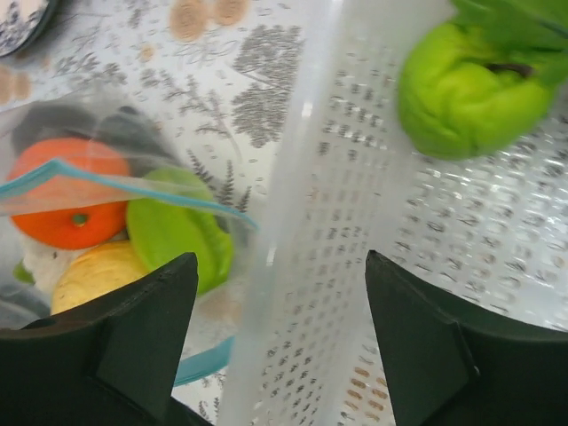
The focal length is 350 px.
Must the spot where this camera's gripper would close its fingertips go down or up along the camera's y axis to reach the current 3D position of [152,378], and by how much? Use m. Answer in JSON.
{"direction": "down", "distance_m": 0.028}

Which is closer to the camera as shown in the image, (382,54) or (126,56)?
(382,54)

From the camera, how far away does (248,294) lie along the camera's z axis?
0.16m

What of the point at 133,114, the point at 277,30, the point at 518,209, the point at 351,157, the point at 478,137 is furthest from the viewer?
the point at 133,114

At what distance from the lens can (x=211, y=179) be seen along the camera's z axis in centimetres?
29.1

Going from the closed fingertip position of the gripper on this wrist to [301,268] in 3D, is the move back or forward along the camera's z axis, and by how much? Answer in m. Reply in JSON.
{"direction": "forward", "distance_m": 0.022}

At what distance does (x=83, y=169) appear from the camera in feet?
0.66

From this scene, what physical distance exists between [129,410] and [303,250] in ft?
0.33

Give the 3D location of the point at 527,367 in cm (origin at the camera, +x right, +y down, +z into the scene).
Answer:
(3.6, 2.2, 5.1)

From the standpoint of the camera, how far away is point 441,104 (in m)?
0.15

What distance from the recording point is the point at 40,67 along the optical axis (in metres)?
0.37

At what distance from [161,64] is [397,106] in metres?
0.21

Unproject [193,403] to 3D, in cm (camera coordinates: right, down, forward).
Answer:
(-8.4, 17.4, 32.2)

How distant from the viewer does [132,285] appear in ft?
0.35

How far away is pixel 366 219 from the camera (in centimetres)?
21.0

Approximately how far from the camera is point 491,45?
14.0 centimetres

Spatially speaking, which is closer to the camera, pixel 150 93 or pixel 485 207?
pixel 485 207

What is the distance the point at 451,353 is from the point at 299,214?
9.2cm

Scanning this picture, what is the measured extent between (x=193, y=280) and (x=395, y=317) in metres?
0.08

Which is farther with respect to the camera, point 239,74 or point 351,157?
point 239,74

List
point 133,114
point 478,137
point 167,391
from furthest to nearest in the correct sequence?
point 133,114, point 478,137, point 167,391

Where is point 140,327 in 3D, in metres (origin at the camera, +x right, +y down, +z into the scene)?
(-0.039, 0.030, 0.093)

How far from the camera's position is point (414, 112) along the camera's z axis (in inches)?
6.23

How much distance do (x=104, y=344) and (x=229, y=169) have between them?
21.9 cm

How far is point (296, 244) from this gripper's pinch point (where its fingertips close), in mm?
16

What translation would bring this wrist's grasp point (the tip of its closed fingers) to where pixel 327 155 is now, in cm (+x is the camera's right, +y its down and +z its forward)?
(2.1, -4.7, 0.9)

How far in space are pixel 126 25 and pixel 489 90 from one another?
0.31 meters
